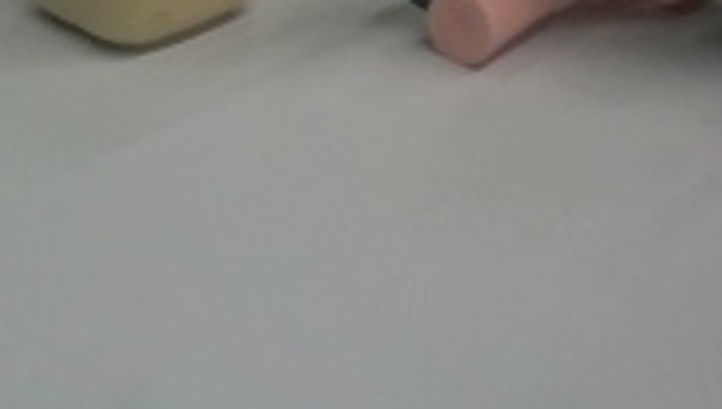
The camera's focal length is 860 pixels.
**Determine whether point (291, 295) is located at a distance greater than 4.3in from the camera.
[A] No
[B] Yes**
B

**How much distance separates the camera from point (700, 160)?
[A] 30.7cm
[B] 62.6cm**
A

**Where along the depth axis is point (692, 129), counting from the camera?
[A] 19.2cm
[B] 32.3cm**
B

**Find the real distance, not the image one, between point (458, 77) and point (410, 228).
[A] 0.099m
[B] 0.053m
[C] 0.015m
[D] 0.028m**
A

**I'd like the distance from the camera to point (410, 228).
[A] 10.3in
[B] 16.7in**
A

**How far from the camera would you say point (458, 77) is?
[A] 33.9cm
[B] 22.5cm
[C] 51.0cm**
A

